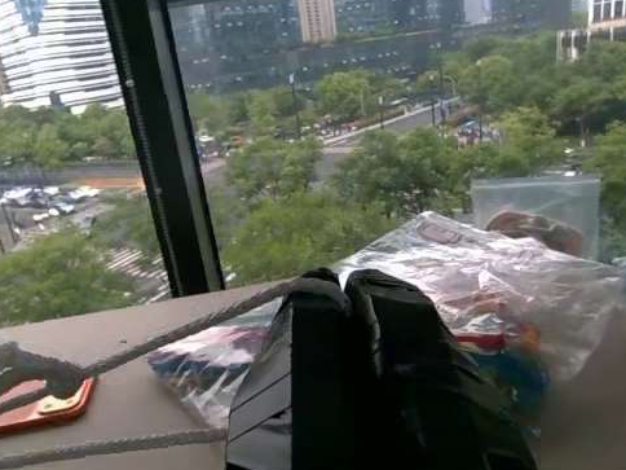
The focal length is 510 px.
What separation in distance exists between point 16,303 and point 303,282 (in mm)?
1281

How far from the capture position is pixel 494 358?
1.369ft

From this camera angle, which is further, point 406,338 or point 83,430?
point 83,430

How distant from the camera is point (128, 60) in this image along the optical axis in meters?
0.756

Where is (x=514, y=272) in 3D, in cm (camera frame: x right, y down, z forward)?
(20.2, 3.8, 52.7)

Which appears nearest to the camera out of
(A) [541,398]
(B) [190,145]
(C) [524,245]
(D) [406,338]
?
(D) [406,338]

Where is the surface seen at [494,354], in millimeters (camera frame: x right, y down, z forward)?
(146, 96, 420)

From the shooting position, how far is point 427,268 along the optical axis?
56.3 centimetres

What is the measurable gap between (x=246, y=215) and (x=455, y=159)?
465 mm

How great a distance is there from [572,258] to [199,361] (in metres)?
0.393

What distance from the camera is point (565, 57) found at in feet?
3.471

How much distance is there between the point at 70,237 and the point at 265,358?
1.188 metres

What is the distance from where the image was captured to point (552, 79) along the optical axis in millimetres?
1072

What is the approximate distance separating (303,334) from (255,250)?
106.7cm

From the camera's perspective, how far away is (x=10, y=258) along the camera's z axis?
44.17 inches

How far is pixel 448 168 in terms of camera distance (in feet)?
3.661

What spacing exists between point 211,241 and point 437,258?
18.72 inches

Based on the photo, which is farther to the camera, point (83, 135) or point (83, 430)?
point (83, 135)

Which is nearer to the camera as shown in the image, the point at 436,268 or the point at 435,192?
the point at 436,268

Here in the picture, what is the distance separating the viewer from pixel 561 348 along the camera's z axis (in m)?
0.440

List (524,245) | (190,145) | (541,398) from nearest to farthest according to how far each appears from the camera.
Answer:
(541,398) → (524,245) → (190,145)

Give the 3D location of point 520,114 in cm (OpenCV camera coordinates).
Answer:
(43.1, -25.1, 109.1)

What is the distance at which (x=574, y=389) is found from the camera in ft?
1.394
